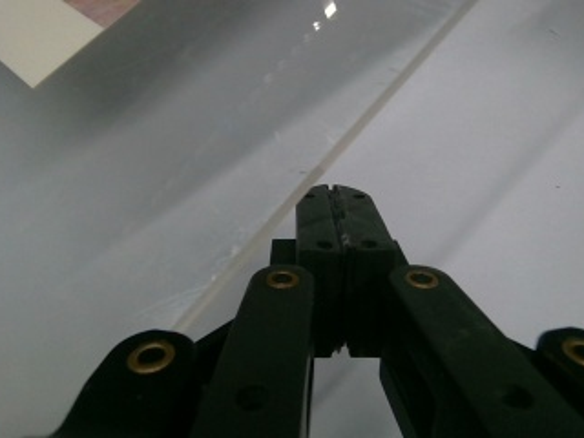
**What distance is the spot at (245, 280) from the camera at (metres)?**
approximately 0.125m

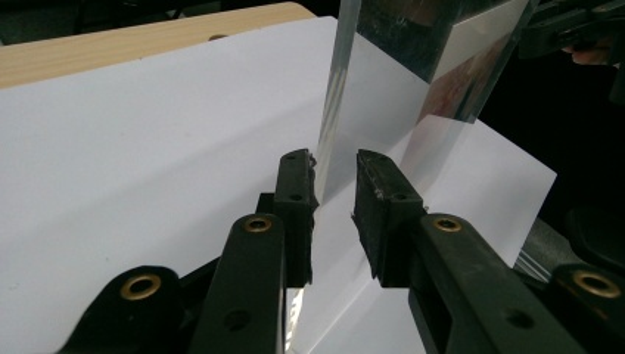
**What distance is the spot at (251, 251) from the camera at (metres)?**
approximately 0.064m

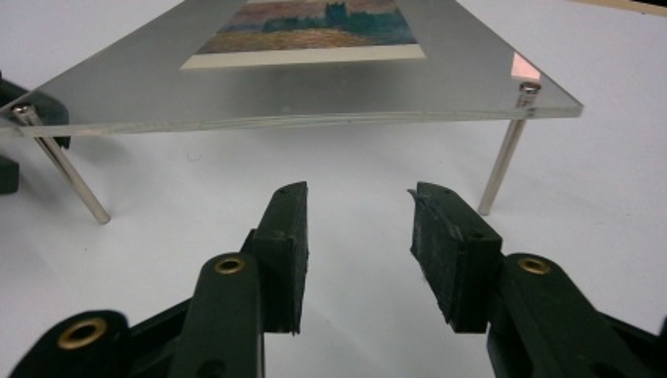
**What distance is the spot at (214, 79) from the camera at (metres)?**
approximately 0.159m

